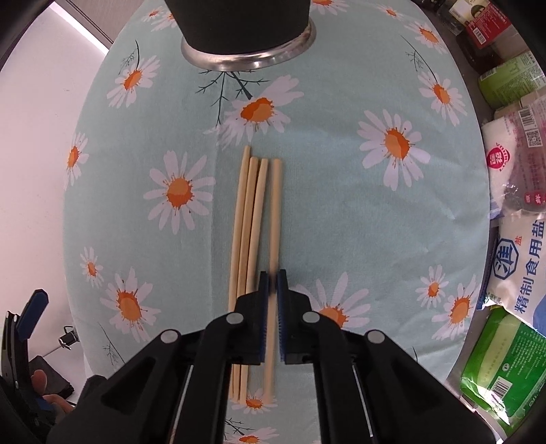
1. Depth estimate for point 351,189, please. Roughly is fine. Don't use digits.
Five inches.
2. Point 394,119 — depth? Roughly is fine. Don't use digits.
Five inches.
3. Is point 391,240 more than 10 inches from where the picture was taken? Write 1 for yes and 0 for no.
0
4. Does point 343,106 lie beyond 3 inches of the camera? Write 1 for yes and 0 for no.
1
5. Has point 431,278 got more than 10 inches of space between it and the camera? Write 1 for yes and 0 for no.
0
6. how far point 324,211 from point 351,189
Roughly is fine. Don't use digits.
One inch.
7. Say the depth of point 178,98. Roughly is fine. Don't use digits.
Five inches.
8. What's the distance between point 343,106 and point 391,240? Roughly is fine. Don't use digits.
Four inches.
